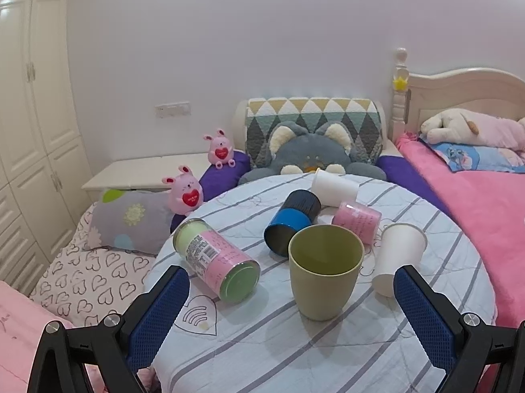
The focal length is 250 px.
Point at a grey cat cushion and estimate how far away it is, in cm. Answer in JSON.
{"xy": [311, 153], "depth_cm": 101.9}
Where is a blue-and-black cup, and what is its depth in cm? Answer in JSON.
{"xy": [290, 222], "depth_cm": 35.3}
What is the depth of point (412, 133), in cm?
124.8
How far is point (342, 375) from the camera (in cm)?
20.6
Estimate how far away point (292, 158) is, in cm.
102.9
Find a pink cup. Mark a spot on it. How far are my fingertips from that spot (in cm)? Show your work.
Where the fingertips would meet: pixel (288, 260), depth: about 13.1 cm
Pink cup: pixel (356, 216), depth: about 37.0 cm
Ahead = object depth - fingertip depth = 37.0 - 13.1 = 23.9 cm
Right of the fingertips: about 10.4 cm
Down from the fingertips: about -0.3 cm
Total distance = sqrt(ahead^2 + right^2 + down^2) = sqrt(23.9^2 + 10.4^2 + (-0.3)^2) = 26.1 cm
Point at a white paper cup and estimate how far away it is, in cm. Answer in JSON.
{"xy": [398, 258], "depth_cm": 28.4}
